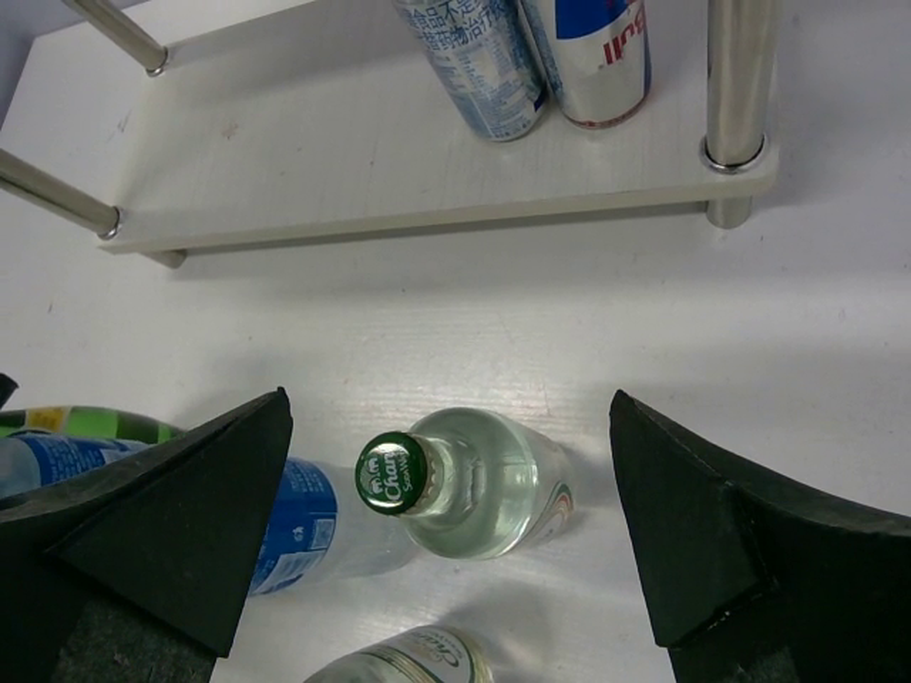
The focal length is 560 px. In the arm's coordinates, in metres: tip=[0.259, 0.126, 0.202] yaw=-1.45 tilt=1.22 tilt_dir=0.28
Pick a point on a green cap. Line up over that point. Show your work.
Green cap: at (390, 470)
Going straight down, the gripper lands at: (596, 467)
Offset right in the picture ≈ -0.034 m
Offset up in the picture ≈ -0.013 m
Picture right, in the arm's axes = (cos(yaw), sin(yaw)) = (cos(-1.45), sin(-1.45)) = (0.121, -0.993)
Picture up, in the arm's axes = (-sin(yaw), cos(yaw)) = (0.993, 0.121)
Move = offset right × picture right + offset up × picture up = -0.034 × (0.121, -0.993) + (-0.013) × (0.993, 0.121) = (-0.017, 0.032) m
Goal = tip + move = (0.259, 0.126) + (-0.017, 0.032) = (0.242, 0.158) m
Length of the move = √((-0.017)² + 0.032²) = 0.036 m
Lined up already (within 0.02 m)? 0.036 ≥ 0.02, so no
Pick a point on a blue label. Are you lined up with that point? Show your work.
Blue label: at (302, 522)
Going straight down, the gripper lands at: (596, 467)
Offset right in the picture ≈ -0.105 m
Offset up in the picture ≈ -0.031 m
Picture right, in the arm's axes = (cos(yaw), sin(yaw)) = (cos(-1.45), sin(-1.45)) = (0.121, -0.993)
Picture up, in the arm's axes = (-sin(yaw), cos(yaw)) = (0.993, 0.121)
Move = offset right × picture right + offset up × picture up = -0.105 × (0.121, -0.993) + (-0.031) × (0.993, 0.121) = (-0.043, 0.101) m
Goal = tip + move = (0.259, 0.126) + (-0.043, 0.101) = (0.216, 0.227) m
Length of the move = √((-0.043)² + 0.101²) = 0.110 m
Lined up (within 0.02 m)? 0.110 ≥ 0.02, so no
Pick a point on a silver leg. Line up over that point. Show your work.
Silver leg: at (742, 24)
Going straight down, the gripper lands at: (596, 467)
Offset right in the picture ≈ 0.091 m
Offset up in the picture ≈ 0.134 m
Picture right, in the arm's axes = (cos(yaw), sin(yaw)) = (cos(-1.45), sin(-1.45)) = (0.121, -0.993)
Picture up, in the arm's axes = (-sin(yaw), cos(yaw)) = (0.993, 0.121)
Move = offset right × picture right + offset up × picture up = 0.091 × (0.121, -0.993) + 0.134 × (0.993, 0.121) = (0.144, -0.074) m
Goal = tip + move = (0.259, 0.126) + (0.144, -0.074) = (0.403, 0.052) m
Length of the move = √(0.144² + (-0.074)²) = 0.162 m
Lined up already (within 0.02 m)? 0.162 ≥ 0.02, so no
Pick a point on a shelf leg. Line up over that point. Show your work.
Shelf leg: at (23, 181)
Going straight down, the gripper lands at: (596, 467)
Offset right in the picture ≈ -0.354 m
Offset up in the picture ≈ 0.194 m
Picture right, in the arm's axes = (cos(yaw), sin(yaw)) = (cos(-1.45), sin(-1.45)) = (0.121, -0.993)
Picture up, in the arm's axes = (-sin(yaw), cos(yaw)) = (0.993, 0.121)
Move = offset right × picture right + offset up × picture up = -0.354 × (0.121, -0.993) + 0.194 × (0.993, 0.121) = (0.150, 0.375) m
Goal = tip + move = (0.259, 0.126) + (0.150, 0.375) = (0.409, 0.501) m
Length of the move = √(0.150² + 0.375²) = 0.404 m
Lined up already (within 0.02 m)? 0.404 ≥ 0.02, so no
